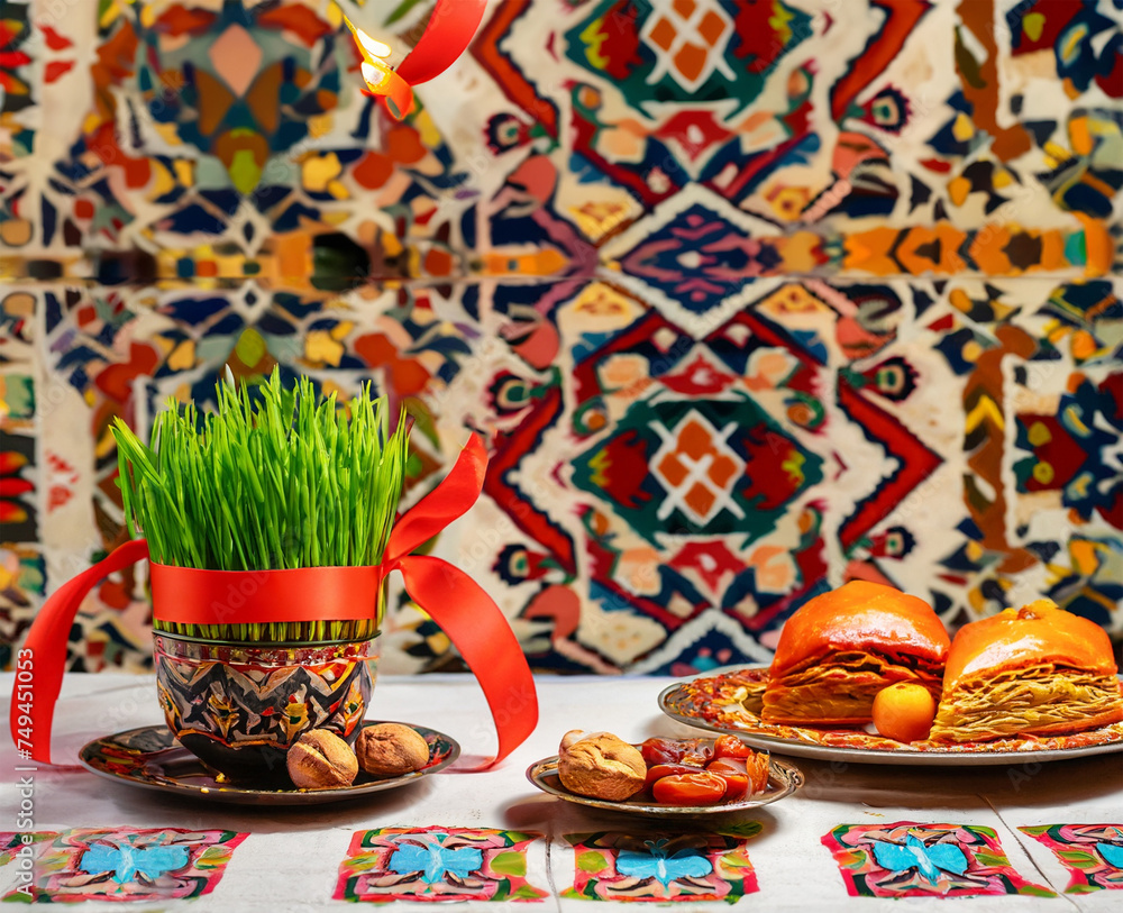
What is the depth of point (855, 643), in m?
0.804
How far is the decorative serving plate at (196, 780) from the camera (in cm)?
72.7
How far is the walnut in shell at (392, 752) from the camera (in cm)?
71.3
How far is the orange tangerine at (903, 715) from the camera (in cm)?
75.9
